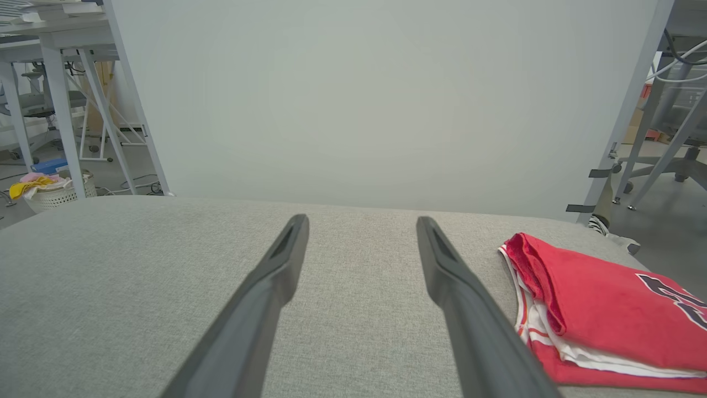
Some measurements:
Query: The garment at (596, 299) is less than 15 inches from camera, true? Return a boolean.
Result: true
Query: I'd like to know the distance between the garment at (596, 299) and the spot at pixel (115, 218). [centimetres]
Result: 67.7 centimetres
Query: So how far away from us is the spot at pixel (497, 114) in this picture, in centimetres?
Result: 59.1 centimetres
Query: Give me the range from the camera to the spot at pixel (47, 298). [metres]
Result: 0.293 metres
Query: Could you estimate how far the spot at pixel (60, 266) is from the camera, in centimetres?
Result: 34.3 centimetres
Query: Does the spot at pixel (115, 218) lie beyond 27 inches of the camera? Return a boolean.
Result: false
